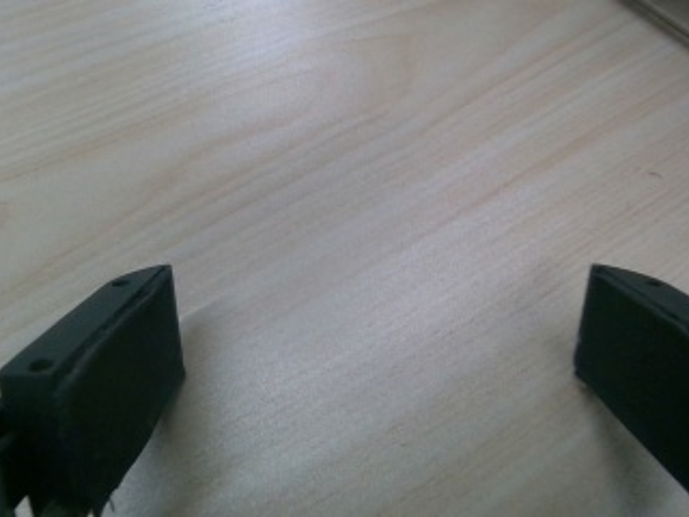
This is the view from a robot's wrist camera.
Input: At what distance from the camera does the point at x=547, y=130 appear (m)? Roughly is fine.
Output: 0.13 meters from the camera.
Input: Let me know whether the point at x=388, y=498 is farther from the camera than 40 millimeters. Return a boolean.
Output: true
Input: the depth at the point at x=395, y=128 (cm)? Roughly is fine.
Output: Maybe 13 centimeters.
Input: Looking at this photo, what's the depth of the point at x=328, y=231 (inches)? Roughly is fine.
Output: 5 inches from the camera.
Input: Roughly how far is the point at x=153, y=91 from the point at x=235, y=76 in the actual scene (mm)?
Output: 25 millimeters or so.
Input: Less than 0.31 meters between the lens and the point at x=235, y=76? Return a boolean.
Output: true
